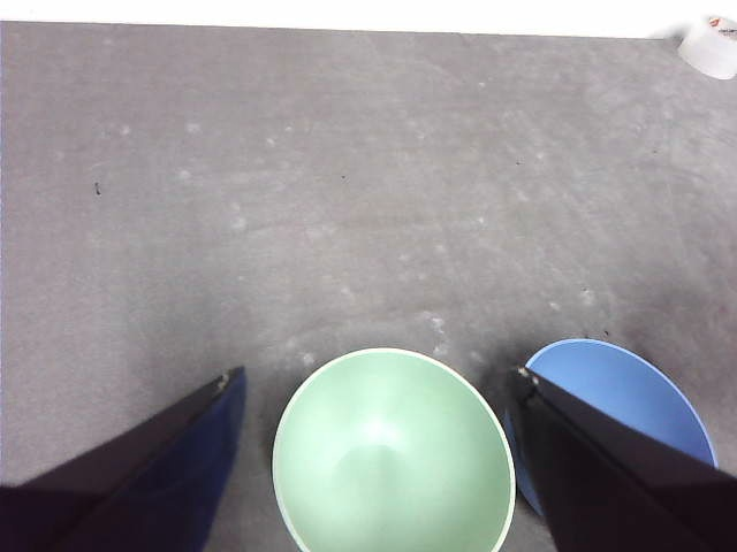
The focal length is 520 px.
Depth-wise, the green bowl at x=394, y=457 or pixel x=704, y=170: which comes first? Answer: The green bowl at x=394, y=457
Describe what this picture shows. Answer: A wrist camera looks down past dark gripper fingers at a pale green bowl and a blue bowl on a worn grey surface, with a small white object at the top right corner.
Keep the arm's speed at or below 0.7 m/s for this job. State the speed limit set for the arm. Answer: The arm's speed limit is 0.7 m/s.
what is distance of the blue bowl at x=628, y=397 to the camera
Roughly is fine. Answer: 42 centimetres
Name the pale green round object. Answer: a bowl
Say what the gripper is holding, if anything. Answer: Nothing appears to be held.
